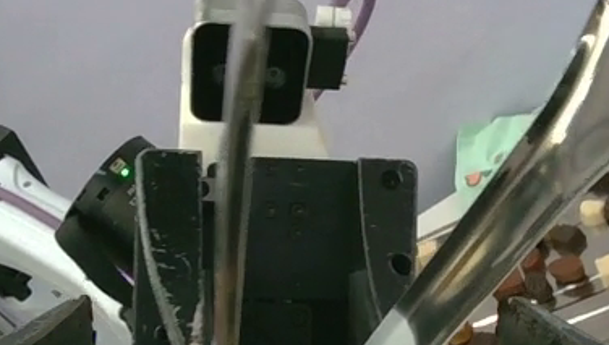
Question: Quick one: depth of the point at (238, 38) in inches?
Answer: Its depth is about 10.0 inches.

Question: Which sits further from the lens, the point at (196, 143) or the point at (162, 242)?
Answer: The point at (196, 143).

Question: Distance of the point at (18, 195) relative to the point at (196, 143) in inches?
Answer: About 9.2 inches, straight-line.

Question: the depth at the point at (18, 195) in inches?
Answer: The camera is 18.0 inches from the point at (18, 195).

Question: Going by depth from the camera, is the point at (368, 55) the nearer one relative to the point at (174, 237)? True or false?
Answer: false

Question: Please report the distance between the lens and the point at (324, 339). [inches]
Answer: About 9.6 inches.

